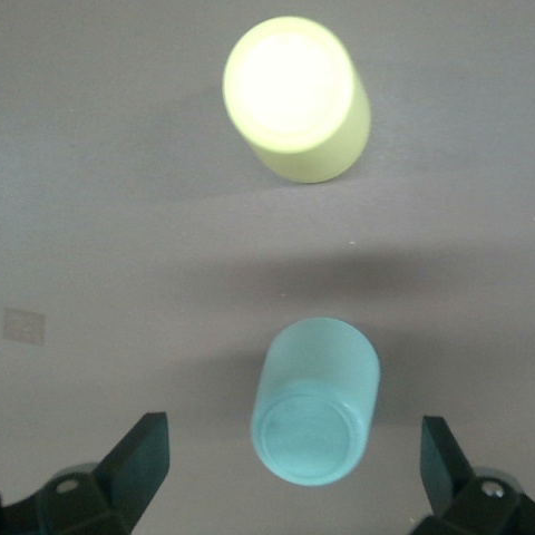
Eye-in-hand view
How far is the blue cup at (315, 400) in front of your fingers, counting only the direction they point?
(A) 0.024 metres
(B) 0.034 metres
B
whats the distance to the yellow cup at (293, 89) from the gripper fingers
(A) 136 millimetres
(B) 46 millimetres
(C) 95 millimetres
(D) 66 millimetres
A
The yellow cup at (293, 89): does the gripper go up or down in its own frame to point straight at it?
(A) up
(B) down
A
